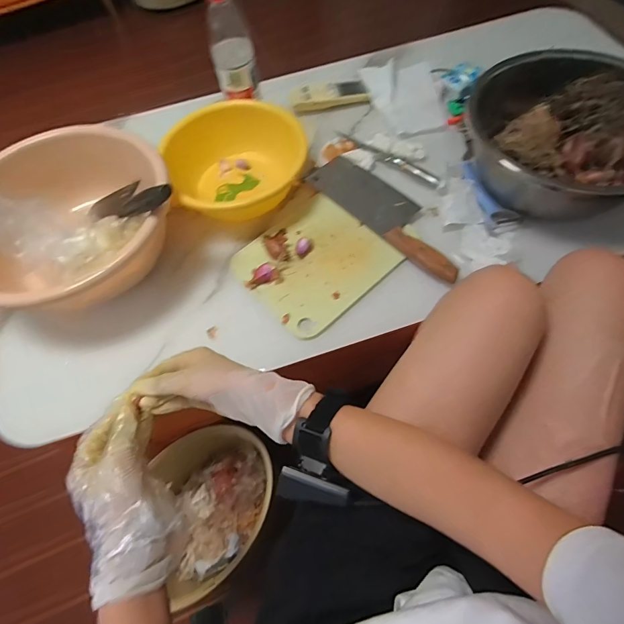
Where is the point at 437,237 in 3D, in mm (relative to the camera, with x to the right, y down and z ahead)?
(185, -109, 558)

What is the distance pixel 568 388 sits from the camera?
0.377m

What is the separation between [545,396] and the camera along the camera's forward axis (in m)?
0.385

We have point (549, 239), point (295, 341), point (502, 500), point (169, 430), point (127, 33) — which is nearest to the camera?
point (502, 500)

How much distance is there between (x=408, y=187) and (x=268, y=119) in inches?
9.81

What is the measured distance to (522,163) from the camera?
0.468m

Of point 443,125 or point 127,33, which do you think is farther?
point 127,33

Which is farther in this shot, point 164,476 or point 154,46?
point 154,46

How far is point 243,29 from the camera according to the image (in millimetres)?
531

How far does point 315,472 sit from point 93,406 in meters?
0.297

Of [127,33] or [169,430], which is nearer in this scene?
[169,430]

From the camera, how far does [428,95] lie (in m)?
0.646

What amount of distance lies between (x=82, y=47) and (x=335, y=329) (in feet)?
6.232

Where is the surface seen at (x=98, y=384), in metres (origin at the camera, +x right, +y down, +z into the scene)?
(-0.273, 0.093, 0.485)

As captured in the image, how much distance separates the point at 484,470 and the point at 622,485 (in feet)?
4.507

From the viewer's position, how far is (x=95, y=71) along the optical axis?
1.719 m

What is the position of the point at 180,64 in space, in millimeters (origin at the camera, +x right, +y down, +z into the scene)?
(-604, -1141, 1746)

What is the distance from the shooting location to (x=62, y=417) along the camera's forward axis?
1.505ft

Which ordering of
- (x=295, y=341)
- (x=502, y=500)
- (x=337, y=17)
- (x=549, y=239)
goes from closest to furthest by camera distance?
(x=502, y=500)
(x=295, y=341)
(x=549, y=239)
(x=337, y=17)

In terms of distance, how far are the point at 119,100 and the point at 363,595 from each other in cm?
221.9

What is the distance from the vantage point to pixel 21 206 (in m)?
0.485

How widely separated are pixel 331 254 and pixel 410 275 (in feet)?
0.382

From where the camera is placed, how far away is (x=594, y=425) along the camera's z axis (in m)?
0.366
